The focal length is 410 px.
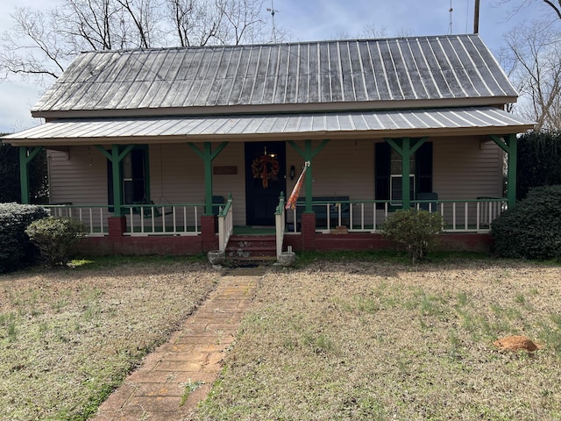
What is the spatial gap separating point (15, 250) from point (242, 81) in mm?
7608

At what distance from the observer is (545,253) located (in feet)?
27.2

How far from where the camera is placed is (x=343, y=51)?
13.4 meters

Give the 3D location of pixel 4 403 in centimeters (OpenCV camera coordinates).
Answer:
(-235, 164, 346)

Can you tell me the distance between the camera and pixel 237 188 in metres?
11.7

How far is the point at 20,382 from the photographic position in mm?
3801

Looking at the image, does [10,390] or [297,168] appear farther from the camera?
[297,168]

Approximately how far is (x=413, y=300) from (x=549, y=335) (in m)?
1.82

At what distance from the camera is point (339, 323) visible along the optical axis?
16.9 feet

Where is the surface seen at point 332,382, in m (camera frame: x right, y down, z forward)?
(0.47, 1.55, 3.66)

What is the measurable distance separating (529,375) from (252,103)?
941 cm

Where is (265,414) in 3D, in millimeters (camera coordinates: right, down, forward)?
(-121, 1612, 3211)

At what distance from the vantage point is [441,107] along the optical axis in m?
10.9

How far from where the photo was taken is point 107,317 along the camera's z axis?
567cm

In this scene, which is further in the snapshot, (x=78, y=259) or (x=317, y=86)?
(x=317, y=86)

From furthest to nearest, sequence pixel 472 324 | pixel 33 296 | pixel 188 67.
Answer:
1. pixel 188 67
2. pixel 33 296
3. pixel 472 324

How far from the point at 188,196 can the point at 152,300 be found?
5725mm

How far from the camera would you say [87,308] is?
20.0 ft

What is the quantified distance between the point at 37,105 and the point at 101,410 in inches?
432

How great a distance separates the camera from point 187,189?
11.8 meters

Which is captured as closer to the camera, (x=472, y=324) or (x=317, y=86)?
(x=472, y=324)

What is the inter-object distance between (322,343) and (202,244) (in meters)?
5.71

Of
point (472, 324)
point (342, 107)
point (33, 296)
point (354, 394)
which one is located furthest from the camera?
point (342, 107)
